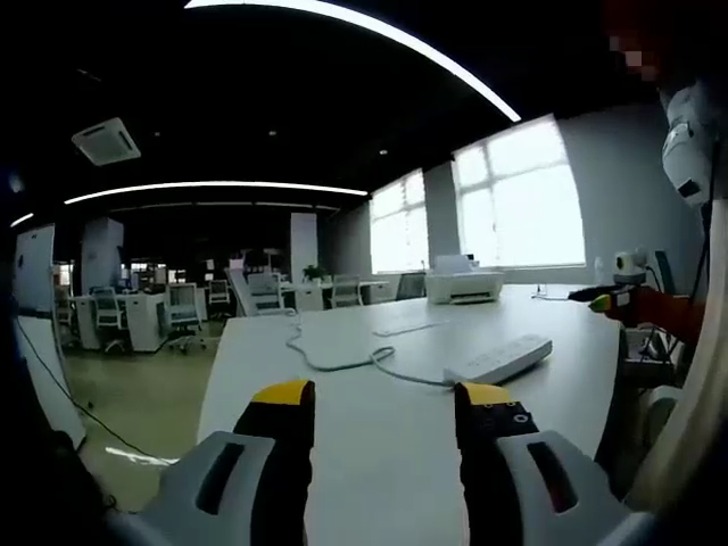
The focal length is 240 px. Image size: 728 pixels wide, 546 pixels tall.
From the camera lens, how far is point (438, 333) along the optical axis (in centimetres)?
65.1

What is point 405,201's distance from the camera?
4167 millimetres

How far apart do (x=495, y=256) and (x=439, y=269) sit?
5.552ft

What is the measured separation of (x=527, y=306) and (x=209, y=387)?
3.639 ft

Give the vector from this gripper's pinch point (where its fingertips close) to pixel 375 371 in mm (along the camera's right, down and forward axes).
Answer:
(-5, 130, 290)

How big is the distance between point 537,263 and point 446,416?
269.8 centimetres

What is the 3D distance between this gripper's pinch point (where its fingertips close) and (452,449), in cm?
15.7

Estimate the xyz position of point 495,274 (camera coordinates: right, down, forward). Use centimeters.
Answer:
(62.6, 0.8, 119.4)

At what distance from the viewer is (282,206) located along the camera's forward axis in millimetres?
5579

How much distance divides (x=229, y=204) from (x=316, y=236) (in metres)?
2.436

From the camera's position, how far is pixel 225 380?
1.076 feet

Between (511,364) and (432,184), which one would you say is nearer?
(511,364)

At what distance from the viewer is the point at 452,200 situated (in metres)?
3.248

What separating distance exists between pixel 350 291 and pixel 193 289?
230.2 centimetres

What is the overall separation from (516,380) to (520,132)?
3.084 m

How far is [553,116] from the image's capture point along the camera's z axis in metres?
1.763

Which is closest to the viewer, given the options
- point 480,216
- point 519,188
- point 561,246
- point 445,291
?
point 445,291

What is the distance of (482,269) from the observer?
2921 mm

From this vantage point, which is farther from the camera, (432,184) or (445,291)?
(432,184)

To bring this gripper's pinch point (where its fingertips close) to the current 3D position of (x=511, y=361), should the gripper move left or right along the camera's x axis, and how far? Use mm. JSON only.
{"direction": "right", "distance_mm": 203}

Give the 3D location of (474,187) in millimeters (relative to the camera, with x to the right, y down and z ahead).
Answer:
(1296, -1179, 2939)

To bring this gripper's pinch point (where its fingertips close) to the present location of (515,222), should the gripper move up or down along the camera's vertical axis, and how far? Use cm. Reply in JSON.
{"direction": "up", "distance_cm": 66.3}

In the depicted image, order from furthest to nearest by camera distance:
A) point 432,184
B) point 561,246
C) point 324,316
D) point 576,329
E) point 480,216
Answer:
point 432,184 > point 480,216 > point 561,246 > point 324,316 > point 576,329

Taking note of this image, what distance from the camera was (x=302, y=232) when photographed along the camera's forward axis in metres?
5.756

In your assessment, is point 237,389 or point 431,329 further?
point 431,329

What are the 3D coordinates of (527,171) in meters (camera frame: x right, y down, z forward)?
(1.744, -1.211, 2.256)

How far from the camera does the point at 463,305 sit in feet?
3.649
